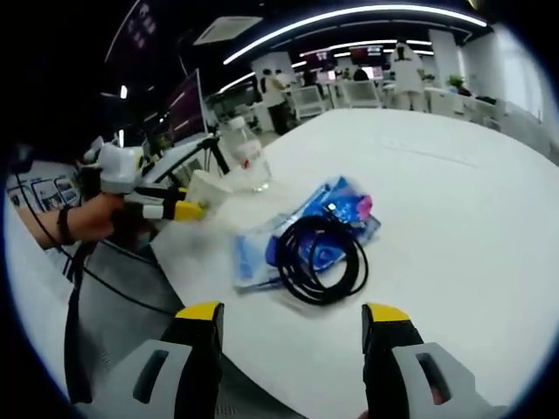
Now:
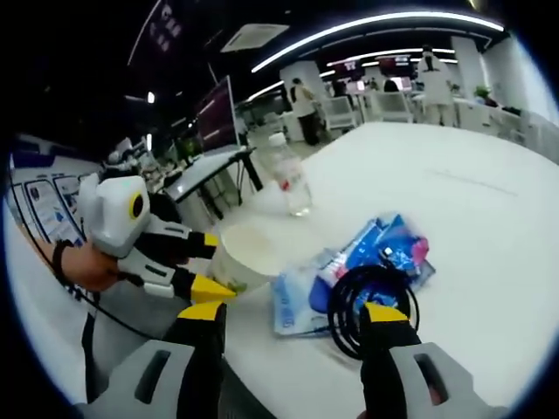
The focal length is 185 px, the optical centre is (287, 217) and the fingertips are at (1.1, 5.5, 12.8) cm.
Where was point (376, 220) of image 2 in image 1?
[325, 185]
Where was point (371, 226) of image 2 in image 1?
[321, 191]
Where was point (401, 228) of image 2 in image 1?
[346, 189]
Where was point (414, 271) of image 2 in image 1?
[359, 224]
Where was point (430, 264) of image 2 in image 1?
[375, 219]
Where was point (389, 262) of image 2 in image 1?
[333, 215]
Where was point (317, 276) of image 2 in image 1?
[272, 236]
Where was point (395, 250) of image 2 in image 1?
[340, 208]
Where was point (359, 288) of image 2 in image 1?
[301, 236]
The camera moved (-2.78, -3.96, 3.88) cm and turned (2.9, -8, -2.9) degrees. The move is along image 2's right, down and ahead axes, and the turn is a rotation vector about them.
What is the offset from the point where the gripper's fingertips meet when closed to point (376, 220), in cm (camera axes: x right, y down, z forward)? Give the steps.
Same point in image 1: (325, 185)
Lens distortion: small
With the camera's turn undone = (325, 185) rotated by (-2.9, 8, 2.9) degrees = (354, 196)
Shift in y = 196 - 220 = -24 px
Pixels from centre = 196 - 217 = -21 px
Depth = (focal length * move down - pixels from centre * move ahead) / shift = (185 * (-3.96) - (-21) * 3.88) / (-24) = (-732.6 - (-81.48)) / (-24) = -651.12 / (-24) = 27.1 cm
Right of the camera ~ 14.2 cm
Down from the camera ~ 0.4 cm
Offset = (right, down, depth) - fingertips = (14.2, 0.4, 27.1) - (1.1, 5.5, 12.8) = (13.1, -5.1, 14.3) cm
Would closing now pinch that exact spot? no
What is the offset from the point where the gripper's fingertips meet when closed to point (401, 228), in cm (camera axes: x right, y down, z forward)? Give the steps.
Same point in image 1: (346, 189)
Lens distortion: too large to triangulate
Depth ~ 21.6 cm
Right of the camera ~ 15.4 cm
Down from the camera ~ 1.4 cm
Offset = (right, down, depth) - fingertips = (15.4, 1.4, 21.6) - (1.1, 5.5, 12.8) = (14.3, -4.1, 8.8) cm
Would closing now pinch that exact spot? no
